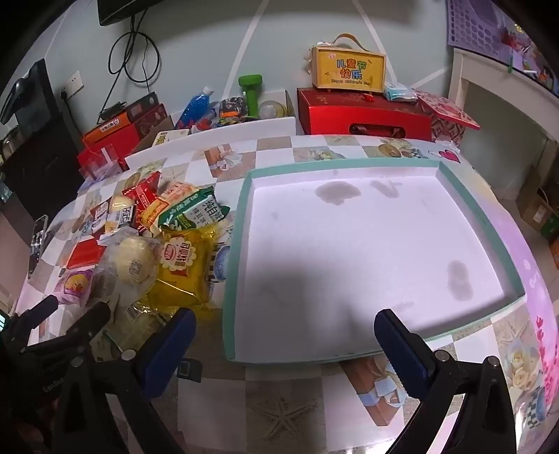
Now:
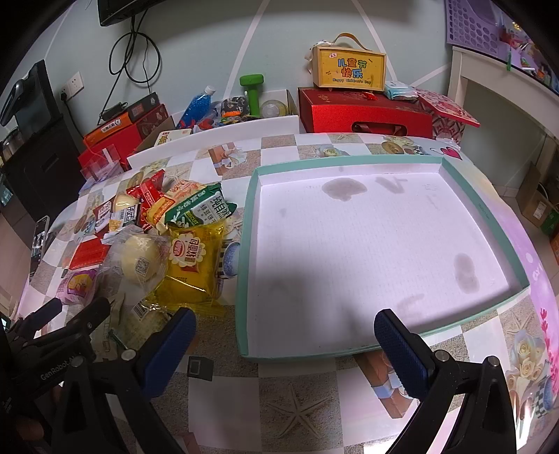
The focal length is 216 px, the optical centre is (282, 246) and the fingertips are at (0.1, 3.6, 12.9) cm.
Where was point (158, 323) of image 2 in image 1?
[149, 325]
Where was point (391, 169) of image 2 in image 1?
[387, 172]
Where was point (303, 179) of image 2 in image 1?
[297, 182]
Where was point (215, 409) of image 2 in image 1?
[203, 410]
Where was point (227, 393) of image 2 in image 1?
[215, 395]
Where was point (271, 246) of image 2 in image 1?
[261, 250]
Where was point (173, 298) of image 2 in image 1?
[164, 301]
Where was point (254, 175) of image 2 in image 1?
[247, 178]
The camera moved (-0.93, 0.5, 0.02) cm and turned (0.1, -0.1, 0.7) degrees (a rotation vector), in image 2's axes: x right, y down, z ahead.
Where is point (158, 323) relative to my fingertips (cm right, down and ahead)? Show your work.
In image 1: (149, 325)
Lens distortion: too large to triangulate
Depth by eye: about 15.6 cm
Right of the camera: about -10.8 cm
Down from the camera: about 6.7 cm
Offset = (right, down, depth) - fingertips = (-10.8, 6.7, 15.6) - (0.1, 3.6, 12.9) = (-10.9, 3.1, 2.7) cm
If I closed now, would that point be between the fingertips? no
